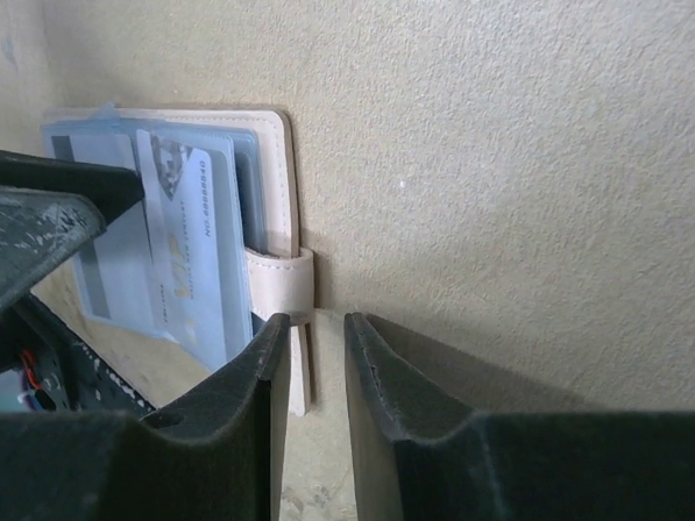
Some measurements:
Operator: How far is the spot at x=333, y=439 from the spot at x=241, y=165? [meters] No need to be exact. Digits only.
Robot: 0.10
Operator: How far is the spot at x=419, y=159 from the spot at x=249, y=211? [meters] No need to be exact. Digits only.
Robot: 0.06
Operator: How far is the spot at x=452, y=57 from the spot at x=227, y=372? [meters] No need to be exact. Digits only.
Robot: 0.08
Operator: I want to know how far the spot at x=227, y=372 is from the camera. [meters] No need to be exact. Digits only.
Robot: 0.10
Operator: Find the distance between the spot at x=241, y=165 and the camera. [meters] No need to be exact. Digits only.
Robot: 0.15
